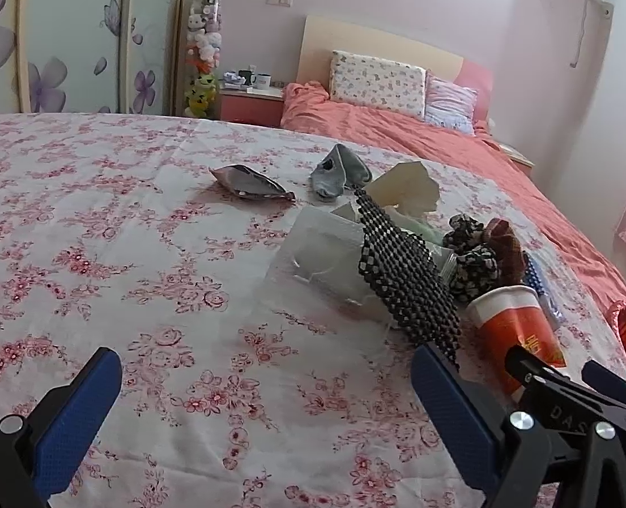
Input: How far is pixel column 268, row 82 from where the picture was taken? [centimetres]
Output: 217.7 cm.
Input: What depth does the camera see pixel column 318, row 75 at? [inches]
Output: 86.8 in.
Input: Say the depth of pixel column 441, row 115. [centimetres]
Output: 221.7 cm.
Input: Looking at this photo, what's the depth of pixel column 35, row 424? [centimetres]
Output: 5.6 cm.
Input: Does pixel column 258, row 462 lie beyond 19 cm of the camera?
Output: No.
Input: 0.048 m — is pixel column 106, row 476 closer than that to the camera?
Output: No.
